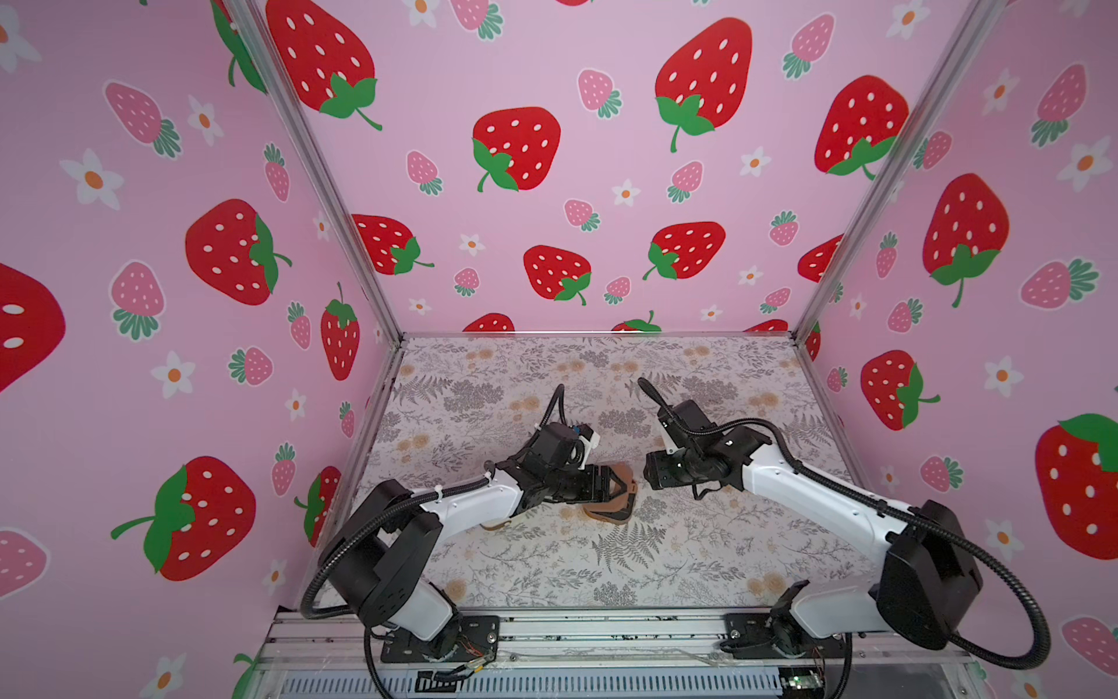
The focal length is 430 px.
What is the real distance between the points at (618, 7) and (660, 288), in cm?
59.6
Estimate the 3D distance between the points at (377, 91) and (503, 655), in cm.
105.7
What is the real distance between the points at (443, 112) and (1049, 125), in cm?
97.0
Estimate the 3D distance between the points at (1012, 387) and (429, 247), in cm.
116.6
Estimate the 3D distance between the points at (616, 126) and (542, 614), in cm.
95.2
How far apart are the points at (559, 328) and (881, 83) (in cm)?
87.2
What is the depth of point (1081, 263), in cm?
56.3
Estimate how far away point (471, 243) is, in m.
1.046
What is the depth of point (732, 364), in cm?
117.0
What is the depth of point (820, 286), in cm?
113.6
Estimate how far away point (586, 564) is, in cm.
84.0
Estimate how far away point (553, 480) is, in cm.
73.1
